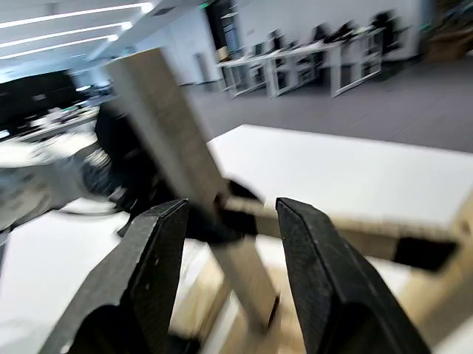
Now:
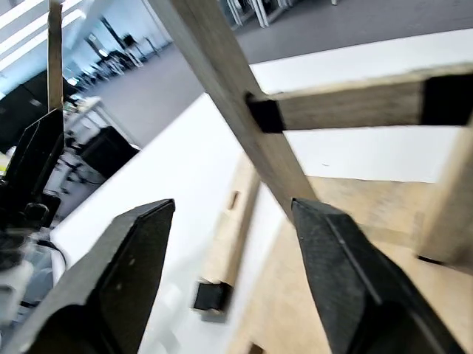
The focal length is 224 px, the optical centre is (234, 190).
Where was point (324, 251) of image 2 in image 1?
on the gripper
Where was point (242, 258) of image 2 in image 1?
[217, 317]
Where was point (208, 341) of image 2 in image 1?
out of view
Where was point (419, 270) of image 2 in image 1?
out of view
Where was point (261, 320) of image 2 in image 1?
out of view
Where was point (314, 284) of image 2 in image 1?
on the gripper
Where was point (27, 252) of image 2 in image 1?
out of view
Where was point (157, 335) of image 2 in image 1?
out of view
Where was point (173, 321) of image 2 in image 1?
out of view
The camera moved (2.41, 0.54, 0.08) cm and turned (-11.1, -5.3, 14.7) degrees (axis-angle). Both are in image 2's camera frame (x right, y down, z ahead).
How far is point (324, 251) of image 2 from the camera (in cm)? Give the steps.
Same point in image 1: it moves with the camera, so can't triangulate
Estimated depth: about 7.0 cm
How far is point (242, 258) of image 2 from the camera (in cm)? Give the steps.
Same point in image 1: (217, 317)
Lens distortion: small
With the camera's turn undone = (217, 317) rotated by (11.1, 5.3, -14.7) degrees = (263, 263)
Parallax in x = 263 - 242 = 21 px
Pixels from centre = 263 - 234 = 29 px
Depth = (focal length * move right - pixels from centre * move ahead) / parallax = (224 * 2.41 - 29 * 0.08) / 21 = (539.84 - 2.32) / 21 = 537.52 / 21 = 25.6 cm
